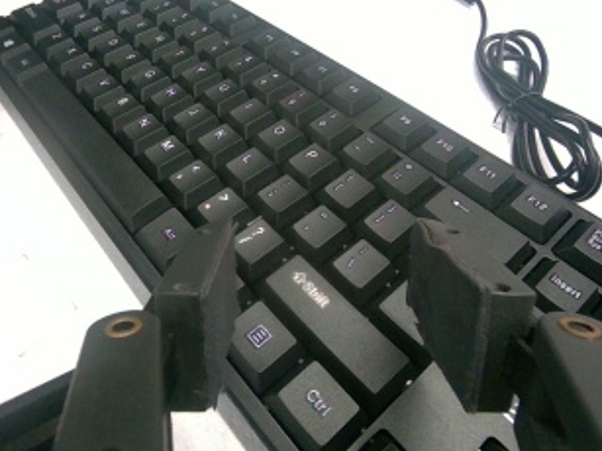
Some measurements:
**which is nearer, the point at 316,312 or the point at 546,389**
point at 546,389

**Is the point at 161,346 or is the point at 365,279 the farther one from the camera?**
point at 365,279

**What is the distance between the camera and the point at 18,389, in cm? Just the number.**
12.8

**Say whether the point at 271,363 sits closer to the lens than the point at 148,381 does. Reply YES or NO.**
NO

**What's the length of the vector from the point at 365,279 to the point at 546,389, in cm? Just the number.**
6.9

